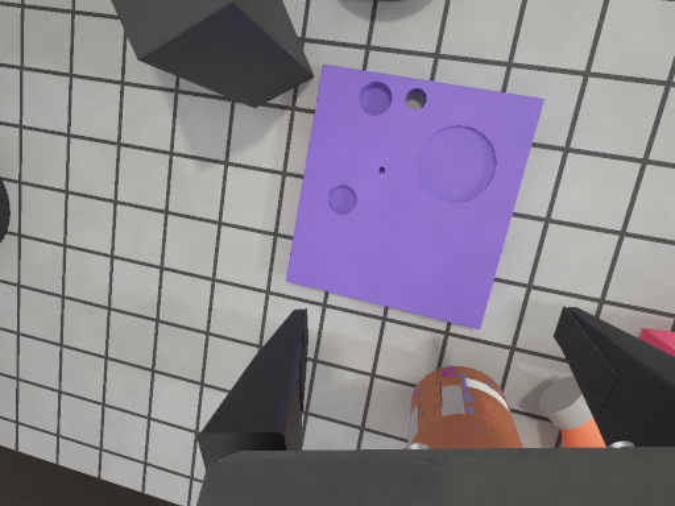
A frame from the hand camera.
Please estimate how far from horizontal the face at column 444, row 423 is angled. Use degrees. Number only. 90
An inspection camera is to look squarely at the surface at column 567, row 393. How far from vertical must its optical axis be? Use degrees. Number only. 90
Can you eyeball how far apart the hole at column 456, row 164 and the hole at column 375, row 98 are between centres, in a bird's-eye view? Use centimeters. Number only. 6
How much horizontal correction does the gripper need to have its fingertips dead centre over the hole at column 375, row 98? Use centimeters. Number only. 10
